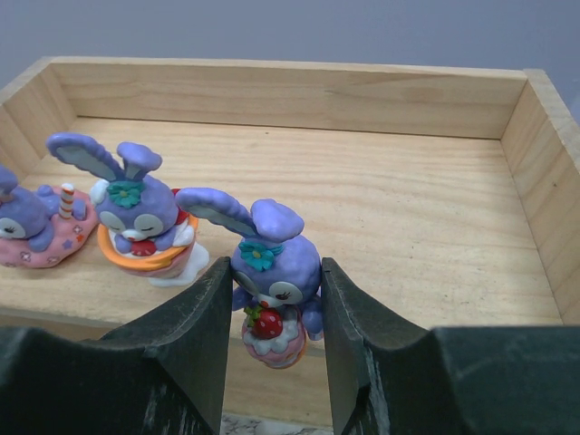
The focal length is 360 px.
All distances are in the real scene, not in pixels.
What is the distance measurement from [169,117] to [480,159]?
0.259 m

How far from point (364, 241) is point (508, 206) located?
104 mm

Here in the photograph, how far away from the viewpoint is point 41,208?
0.202m

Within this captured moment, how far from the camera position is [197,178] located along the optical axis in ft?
0.888

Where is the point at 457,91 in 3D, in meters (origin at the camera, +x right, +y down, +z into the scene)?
(0.121, -0.094, 0.259)

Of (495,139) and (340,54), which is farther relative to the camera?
(340,54)

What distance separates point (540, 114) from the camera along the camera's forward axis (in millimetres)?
226

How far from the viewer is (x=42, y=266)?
21.5cm

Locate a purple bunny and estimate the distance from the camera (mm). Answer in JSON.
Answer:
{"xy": [273, 268], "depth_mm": 126}

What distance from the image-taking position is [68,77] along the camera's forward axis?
11.74 inches

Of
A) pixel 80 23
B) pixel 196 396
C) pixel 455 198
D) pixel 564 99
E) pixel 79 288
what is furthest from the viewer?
pixel 564 99

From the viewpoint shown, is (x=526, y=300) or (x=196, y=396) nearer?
(x=196, y=396)

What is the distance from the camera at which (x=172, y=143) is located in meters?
0.298

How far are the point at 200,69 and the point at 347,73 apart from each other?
114mm

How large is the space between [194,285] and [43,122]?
0.892 ft

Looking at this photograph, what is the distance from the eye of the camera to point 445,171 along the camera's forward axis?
0.862ft

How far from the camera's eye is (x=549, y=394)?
3.0 centimetres

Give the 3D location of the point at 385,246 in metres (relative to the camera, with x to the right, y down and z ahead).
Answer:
(0.058, 0.017, 0.223)
